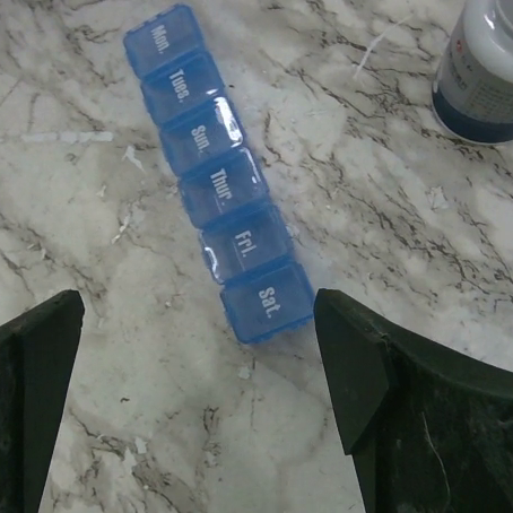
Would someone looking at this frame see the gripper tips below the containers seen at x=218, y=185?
yes
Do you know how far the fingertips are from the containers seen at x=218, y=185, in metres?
around 0.076 m
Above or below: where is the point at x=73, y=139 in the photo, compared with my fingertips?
above
